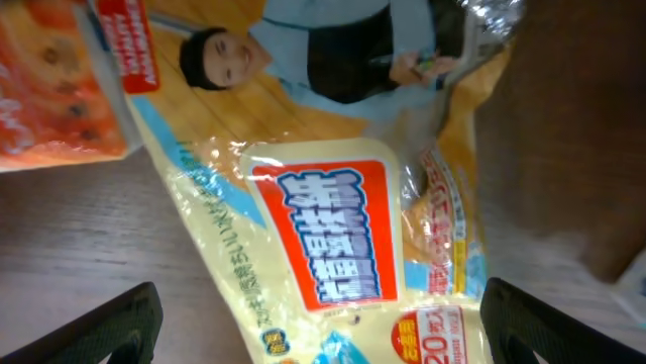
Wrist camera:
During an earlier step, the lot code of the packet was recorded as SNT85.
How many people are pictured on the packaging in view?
One person

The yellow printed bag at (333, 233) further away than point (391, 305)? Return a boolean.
False

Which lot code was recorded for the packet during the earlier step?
The recorded lot code was SNT85.

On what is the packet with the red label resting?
On a brown surface

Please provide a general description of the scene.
A shiny yellow and light blue printed packet lies between two dark gripper fingers, showing a smiling person and a red label with large white characters. Part of an orange-red package is visible at the upper left. Both lie on a brown surface, and the edge of a pale object appears at the right.

